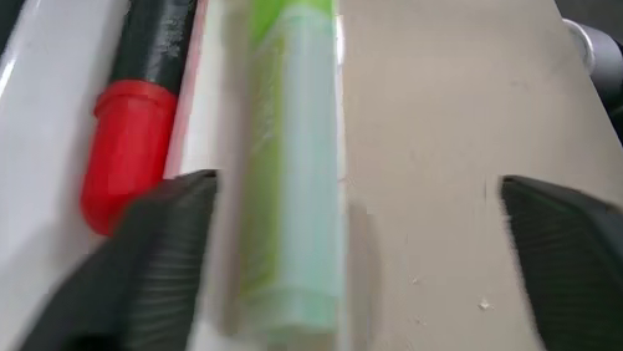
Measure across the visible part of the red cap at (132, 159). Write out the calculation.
True span ≈ 1.6 cm
Opposite edges: (90, 151), (164, 165)
Span in pixels = √((164 - 90)² + (165 - 151)²) = 75 px
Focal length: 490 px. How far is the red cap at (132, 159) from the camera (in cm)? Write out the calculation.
Distance = focal length × true span / span in pixels = 490 × 1.6 / 75 = 10.5 cm
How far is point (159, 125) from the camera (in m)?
0.110
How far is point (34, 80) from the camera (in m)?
0.118
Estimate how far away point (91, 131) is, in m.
0.117
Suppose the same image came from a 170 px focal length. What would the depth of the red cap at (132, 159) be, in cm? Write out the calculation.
Distance = focal length × true span / span in pixels = 170 × 1.6 / 75 = 3.6 cm
